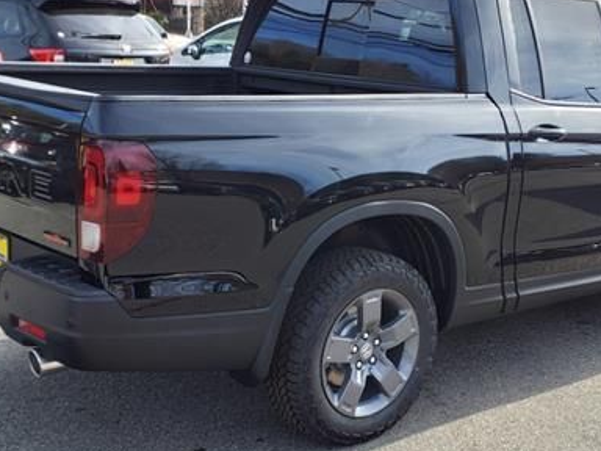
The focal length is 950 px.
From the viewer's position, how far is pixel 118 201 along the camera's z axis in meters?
2.96

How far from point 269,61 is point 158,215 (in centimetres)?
213

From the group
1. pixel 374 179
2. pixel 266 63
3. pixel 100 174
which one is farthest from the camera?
pixel 266 63

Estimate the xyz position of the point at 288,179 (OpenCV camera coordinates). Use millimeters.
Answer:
(-40, -159, 3263)

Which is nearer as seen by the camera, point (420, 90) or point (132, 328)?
point (132, 328)

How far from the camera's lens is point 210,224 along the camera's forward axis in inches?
123

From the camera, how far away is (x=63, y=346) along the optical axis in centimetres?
308

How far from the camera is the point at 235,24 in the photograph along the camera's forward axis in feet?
41.1

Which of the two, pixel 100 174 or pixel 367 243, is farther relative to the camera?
pixel 367 243

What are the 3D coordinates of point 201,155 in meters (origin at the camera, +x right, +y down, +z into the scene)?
(-0.32, -0.22, 3.07)

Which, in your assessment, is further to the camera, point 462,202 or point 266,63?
point 266,63

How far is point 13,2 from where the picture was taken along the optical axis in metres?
11.3

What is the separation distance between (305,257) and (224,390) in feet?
4.01

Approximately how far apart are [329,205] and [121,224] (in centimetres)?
77

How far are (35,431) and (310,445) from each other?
1.12 metres

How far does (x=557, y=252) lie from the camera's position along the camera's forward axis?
424 centimetres

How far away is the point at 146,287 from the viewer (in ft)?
10.1

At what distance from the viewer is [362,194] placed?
11.4 feet

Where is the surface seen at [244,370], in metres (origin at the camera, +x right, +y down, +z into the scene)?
(-0.20, 0.52, 3.43)

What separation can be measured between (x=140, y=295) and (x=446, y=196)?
4.28 feet

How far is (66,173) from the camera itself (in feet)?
10.1

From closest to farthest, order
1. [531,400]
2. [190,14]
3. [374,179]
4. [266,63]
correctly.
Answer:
[374,179], [531,400], [266,63], [190,14]

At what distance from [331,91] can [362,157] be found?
1.14m
